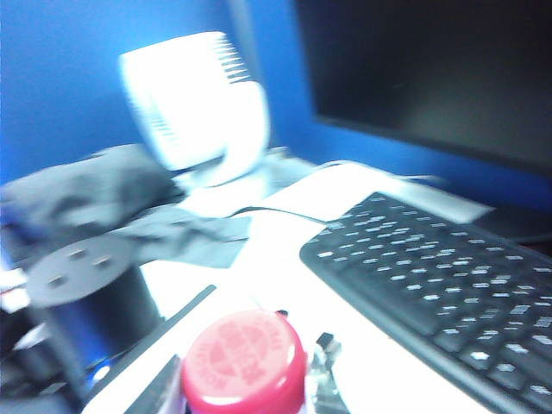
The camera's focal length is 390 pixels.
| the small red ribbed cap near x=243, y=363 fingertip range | 0.4 centimeters |
